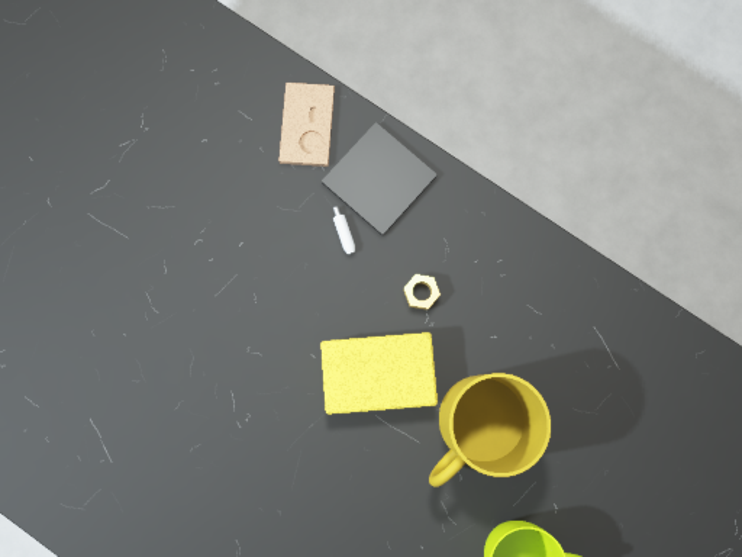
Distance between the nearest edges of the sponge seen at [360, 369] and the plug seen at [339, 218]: 9 cm
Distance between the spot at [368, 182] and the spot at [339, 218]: 5 cm
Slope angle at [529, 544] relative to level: 0°
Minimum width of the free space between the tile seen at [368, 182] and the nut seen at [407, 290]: 5 cm
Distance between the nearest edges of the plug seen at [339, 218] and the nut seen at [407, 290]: 6 cm
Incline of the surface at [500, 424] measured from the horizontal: 0°
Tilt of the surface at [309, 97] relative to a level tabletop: 0°
